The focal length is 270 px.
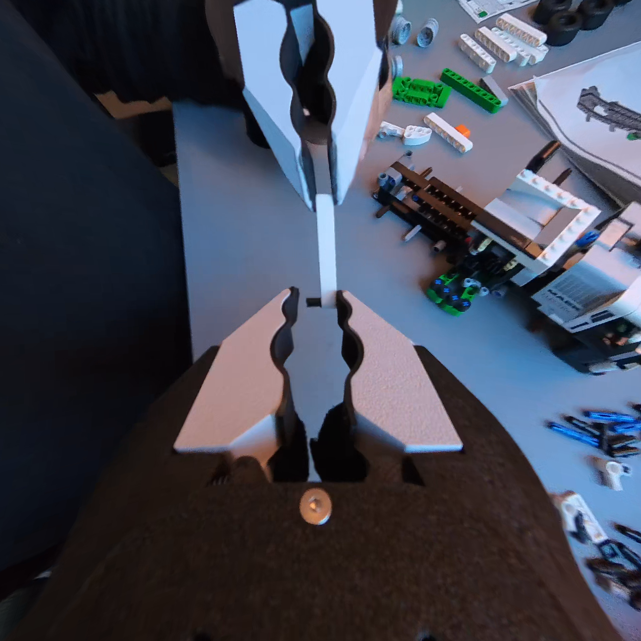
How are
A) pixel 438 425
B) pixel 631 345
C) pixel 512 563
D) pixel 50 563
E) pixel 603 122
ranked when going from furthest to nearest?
1. pixel 603 122
2. pixel 50 563
3. pixel 631 345
4. pixel 438 425
5. pixel 512 563

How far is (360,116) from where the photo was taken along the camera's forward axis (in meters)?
0.120

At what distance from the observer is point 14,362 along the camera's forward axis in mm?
130

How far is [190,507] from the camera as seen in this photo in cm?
4.9

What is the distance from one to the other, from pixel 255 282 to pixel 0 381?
154mm

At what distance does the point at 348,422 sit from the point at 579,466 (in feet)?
0.629

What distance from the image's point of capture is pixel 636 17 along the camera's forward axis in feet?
0.901

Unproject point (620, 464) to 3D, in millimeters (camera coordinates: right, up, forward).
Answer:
(182, -87, 163)

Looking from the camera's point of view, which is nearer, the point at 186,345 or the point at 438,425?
the point at 438,425

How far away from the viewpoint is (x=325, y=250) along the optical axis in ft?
0.424

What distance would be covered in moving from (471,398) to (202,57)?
1.134 ft

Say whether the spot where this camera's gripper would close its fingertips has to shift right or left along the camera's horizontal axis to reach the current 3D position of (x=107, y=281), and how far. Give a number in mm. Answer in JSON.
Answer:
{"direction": "left", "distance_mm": 143}

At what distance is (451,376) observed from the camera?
82 millimetres

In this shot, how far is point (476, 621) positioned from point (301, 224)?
247 millimetres

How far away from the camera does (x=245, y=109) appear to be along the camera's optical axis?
28.4cm

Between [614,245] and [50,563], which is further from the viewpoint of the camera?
[50,563]

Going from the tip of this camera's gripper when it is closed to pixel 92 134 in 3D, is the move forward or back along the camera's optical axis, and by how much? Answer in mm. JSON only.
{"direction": "forward", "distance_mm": 35}

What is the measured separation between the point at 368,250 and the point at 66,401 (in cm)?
22.2

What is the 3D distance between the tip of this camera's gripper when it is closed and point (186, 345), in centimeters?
15.0

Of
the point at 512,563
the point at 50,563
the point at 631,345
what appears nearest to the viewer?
the point at 512,563

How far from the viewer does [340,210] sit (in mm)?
244

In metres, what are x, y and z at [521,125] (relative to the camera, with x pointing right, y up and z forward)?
(0.188, 0.182, 0.251)

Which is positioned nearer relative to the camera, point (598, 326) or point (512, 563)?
point (512, 563)

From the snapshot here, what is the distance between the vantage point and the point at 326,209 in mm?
125

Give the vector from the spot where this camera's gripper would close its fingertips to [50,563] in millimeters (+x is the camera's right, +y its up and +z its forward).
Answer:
(-175, -174, 23)

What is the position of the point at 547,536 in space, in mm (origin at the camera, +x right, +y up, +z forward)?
(41, -39, 49)

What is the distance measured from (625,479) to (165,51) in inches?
18.98
